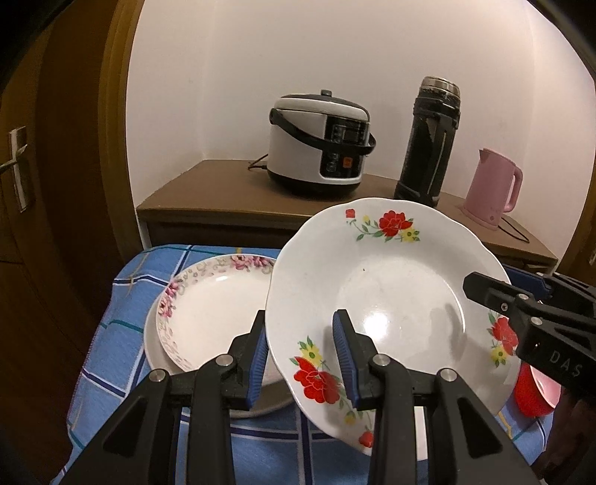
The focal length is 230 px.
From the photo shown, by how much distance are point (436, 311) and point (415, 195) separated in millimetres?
394

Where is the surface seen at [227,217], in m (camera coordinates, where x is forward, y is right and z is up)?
(0.362, -0.121, 0.062)

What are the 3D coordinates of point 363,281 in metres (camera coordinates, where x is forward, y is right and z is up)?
(0.153, 0.044, -0.018)

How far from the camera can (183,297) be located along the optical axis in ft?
0.745

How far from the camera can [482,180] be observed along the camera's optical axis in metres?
0.488

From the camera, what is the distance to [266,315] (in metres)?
0.105

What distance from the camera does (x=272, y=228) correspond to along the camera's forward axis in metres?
0.381

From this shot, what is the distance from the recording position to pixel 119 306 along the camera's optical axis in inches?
8.59

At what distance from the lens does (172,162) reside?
44.7 centimetres

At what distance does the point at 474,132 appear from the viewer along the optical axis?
1.991 ft

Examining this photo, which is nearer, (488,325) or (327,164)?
(488,325)

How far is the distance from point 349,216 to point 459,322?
115 mm

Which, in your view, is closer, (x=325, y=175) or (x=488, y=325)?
(x=488, y=325)

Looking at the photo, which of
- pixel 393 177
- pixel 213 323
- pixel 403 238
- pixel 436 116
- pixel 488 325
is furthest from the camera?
pixel 393 177

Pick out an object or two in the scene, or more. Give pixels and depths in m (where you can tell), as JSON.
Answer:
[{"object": "red bowl", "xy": [536, 395]}, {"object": "plain white plate", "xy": [152, 347], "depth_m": 0.178}, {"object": "pink-flowered plate", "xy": [216, 309], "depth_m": 0.232}]

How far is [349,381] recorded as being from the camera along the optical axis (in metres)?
0.072

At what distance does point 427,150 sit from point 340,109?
215mm

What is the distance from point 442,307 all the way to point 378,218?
0.084 m
